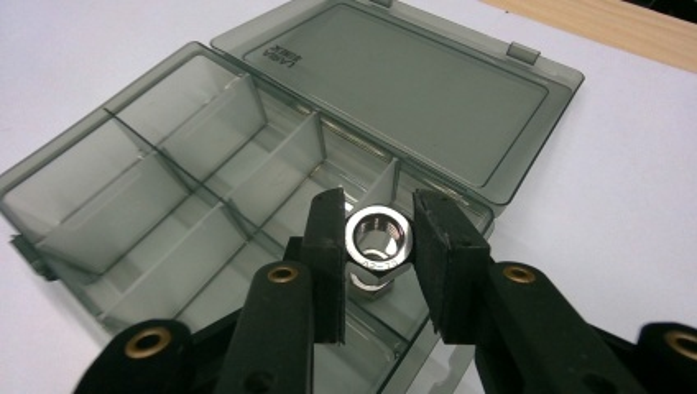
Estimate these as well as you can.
### Determine the distance from the surface at 589,255 to the lid label at 281,51. I need it in cm. Reply in plain English.
The distance separating the surface at 589,255 and the lid label at 281,51 is roughly 22.4cm.

### Compute the depth difference, the lid label at 281,51 minus the surface at 359,153. I need it in cm. Reply in plain English.
The extra depth of the lid label at 281,51 over the surface at 359,153 is 3.5cm.

### how far the surface at 359,153 from the surface at 382,297
I need it in cm. Reply in plain English.
The surface at 359,153 and the surface at 382,297 sit about 8.6cm from each other.

